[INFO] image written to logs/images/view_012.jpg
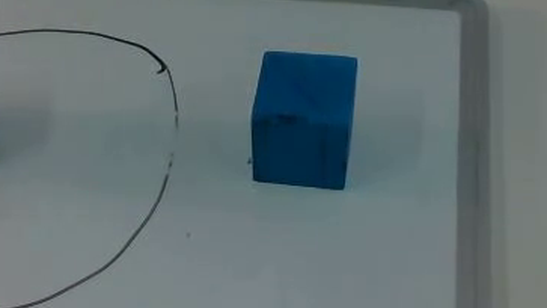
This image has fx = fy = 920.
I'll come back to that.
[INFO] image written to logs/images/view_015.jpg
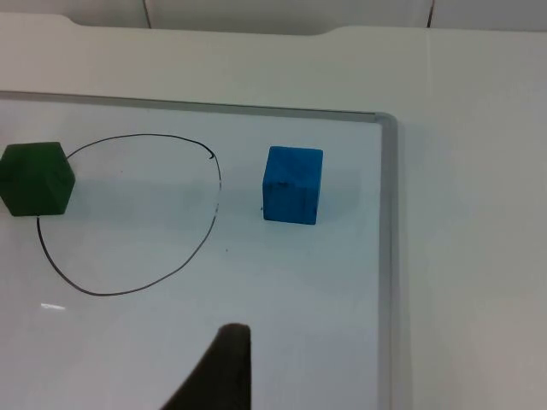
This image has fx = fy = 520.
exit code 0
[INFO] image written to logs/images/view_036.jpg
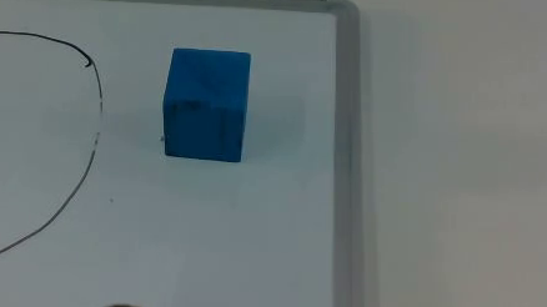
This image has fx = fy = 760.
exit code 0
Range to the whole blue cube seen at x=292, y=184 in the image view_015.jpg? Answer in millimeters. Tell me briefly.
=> 441 millimetres.
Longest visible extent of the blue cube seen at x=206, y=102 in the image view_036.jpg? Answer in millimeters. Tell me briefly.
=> close to 68 millimetres
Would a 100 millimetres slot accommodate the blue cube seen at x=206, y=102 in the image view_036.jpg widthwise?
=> yes
